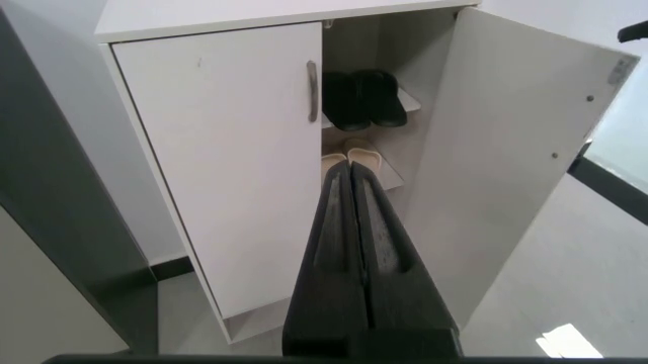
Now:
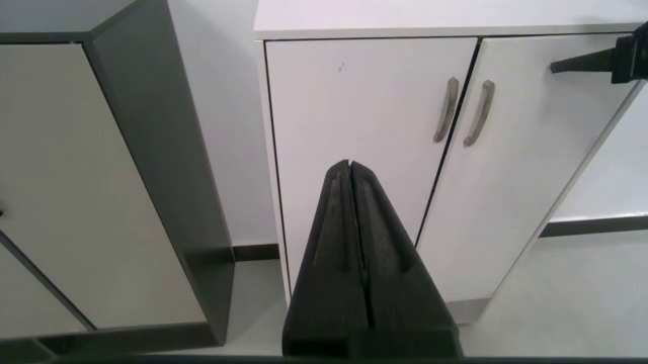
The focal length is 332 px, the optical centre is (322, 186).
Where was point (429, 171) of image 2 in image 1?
[313, 151]
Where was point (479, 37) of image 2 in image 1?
[323, 22]
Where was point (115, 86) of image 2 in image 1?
out of view
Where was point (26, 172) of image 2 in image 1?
out of view
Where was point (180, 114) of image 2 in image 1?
[53, 135]
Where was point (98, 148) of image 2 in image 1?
out of view
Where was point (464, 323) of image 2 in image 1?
hidden
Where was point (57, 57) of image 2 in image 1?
out of view
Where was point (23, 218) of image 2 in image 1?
out of view
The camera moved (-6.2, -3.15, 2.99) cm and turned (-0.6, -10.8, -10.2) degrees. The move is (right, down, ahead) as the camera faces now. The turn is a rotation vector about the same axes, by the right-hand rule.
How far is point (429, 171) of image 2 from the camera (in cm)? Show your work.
Match in image 1: (313, 151)
Lens distortion: small
Without the rotation = (313, 151) rotated by (0.6, 10.8, 10.2) degrees = (383, 152)
Shift in x = 383 − 429 = -46 px
Pixels from centre = 383 − 322 = 61 px
Depth = (focal length × move right − pixels from centre × move ahead) ÷ shift = (332 × (-6.2) − 61 × 2.99) ÷ (-46) = (-2058.4 − 182.39) ÷ (-46) = -2240.79 ÷ (-46) = 48.7 cm
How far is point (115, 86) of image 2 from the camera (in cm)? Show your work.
Match in image 1: out of view, so can't triangulate
Depth by eye ≈ 37.6 cm
